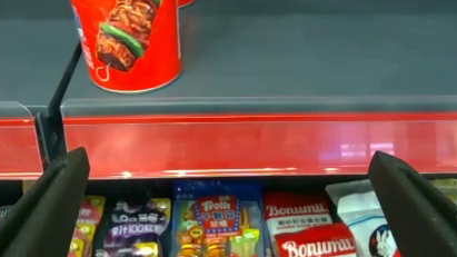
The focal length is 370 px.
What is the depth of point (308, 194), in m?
0.70
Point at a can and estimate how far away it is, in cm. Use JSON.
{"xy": [123, 1], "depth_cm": 20.2}
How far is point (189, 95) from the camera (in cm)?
23.6
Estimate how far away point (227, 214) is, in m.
0.63
